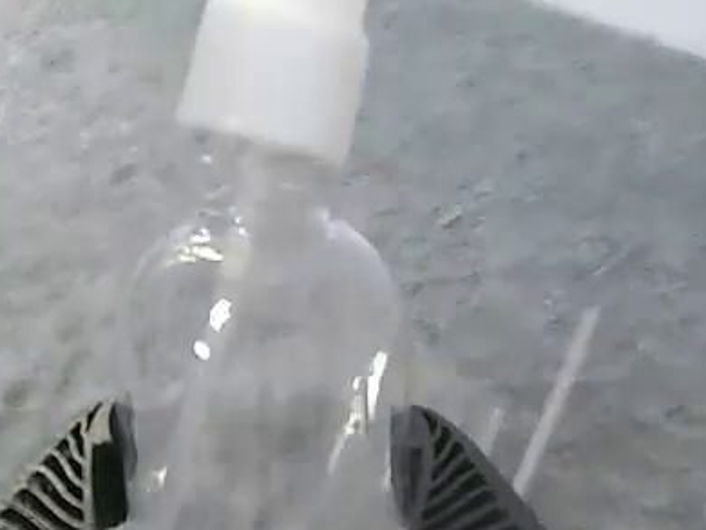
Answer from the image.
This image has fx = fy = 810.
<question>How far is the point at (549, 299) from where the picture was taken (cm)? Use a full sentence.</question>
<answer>From the lens, the point at (549, 299) is about 31.0 centimeters away.</answer>
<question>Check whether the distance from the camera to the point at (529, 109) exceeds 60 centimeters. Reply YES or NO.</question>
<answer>NO</answer>
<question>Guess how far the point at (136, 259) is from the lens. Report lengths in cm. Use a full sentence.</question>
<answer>The point at (136, 259) appears at a camera distance of 31.7 centimeters.</answer>
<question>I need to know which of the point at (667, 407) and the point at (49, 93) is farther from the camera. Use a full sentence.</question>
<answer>Comparing the point at (667, 407) with the point at (49, 93), the object at greater depth is the point at (49, 93).</answer>
